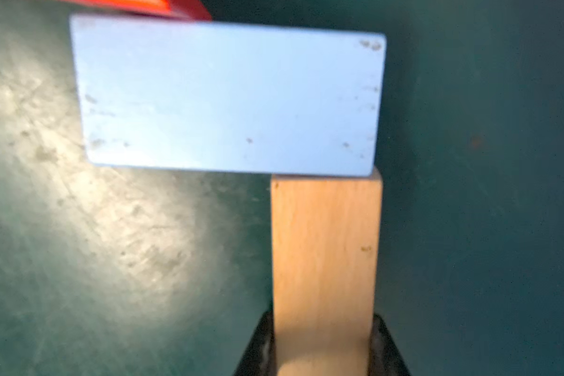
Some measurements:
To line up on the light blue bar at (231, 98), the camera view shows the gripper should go up.
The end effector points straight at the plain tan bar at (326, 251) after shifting 0.0 centimeters right and 3.8 centimeters up.
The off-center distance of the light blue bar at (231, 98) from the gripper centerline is 2.0 centimeters left.
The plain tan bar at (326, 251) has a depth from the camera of 7.4 centimeters.
